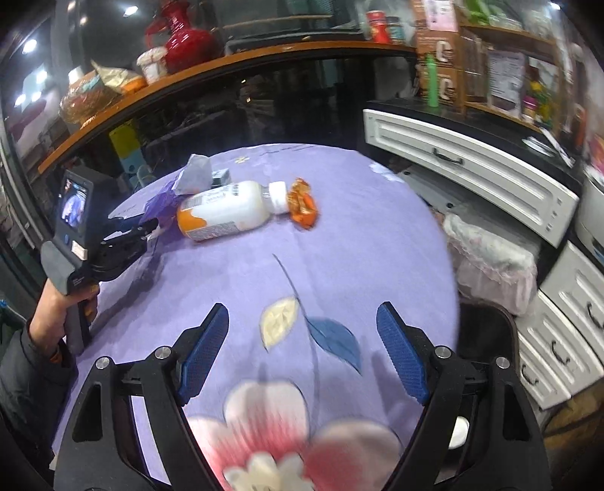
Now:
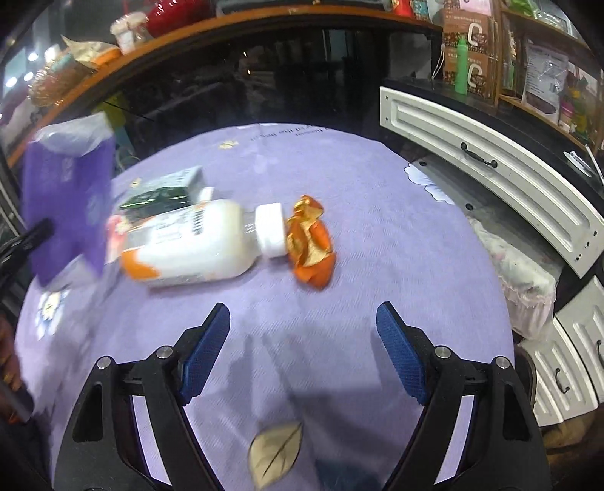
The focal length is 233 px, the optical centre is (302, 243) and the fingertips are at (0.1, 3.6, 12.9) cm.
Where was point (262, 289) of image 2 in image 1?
[273, 232]
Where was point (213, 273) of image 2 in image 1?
[242, 222]
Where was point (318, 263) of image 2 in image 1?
[306, 214]
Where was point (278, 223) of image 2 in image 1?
[282, 190]
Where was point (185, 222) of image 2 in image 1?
[226, 190]
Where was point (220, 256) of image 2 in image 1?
[249, 208]
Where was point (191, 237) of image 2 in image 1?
[232, 197]
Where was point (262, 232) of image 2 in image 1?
[273, 195]
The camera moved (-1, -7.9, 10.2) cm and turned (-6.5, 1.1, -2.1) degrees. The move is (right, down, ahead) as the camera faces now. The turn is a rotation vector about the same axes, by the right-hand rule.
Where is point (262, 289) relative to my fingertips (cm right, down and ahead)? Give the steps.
Same point in image 1: (273, 232)
Lens distortion: small
Without the rotation = (273, 232) rotated by (6.5, -1.1, 2.1) degrees = (269, 204)
Parallax in y = 204 − 289 = -85 px
Pixels from centre = 204 − 243 = -39 px
Depth = (focal length × move down − pixels from centre × move ahead) / parallax = (233 × (-7.9) − (-39) × 10.2) / (-85) = (-1840.7 − (-397.8)) / (-85) = -1442.9 / (-85) = 17.0 cm
Right of the camera = (x − centre x) × depth / focal length = (262 − 302) × 17.0 / 233 = -2.9 cm
Down from the camera = (y − centre y) × depth / focal length = (289 − 243) × 17.0 / 233 = 3.4 cm
From the fingertips = (right, down, depth) − fingertips = (-2.9, 3.4, 17.0) − (0.1, 3.6, 12.9) = (-3.0, -0.2, 4.1) cm
Between the fingers? no
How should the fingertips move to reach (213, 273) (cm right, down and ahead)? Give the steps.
Same point in image 1: (242, 222)
Lens distortion: small
Without the rotation = (242, 222) rotated by (6.5, -1.1, 2.1) degrees = (237, 192)
Parallax in y = 192 − 273 = -81 px
Pixels from centre = 192 − 243 = -51 px
Depth = (focal length × move down − pixels from centre × move ahead) / parallax = (233 × (-7.9) − (-51) × 10.2) / (-81) = (-1840.7 − (-520.2)) / (-81) = -1320.5 / (-81) = 16.3 cm
Right of the camera ≈ -6.6 cm
Down from the camera ≈ 2.2 cm
From the fingertips = (right, down, depth) − fingertips = (-6.6, 2.2, 16.3) − (0.1, 3.6, 12.9) = (-6.7, -1.4, 3.4) cm
Between the fingers? no
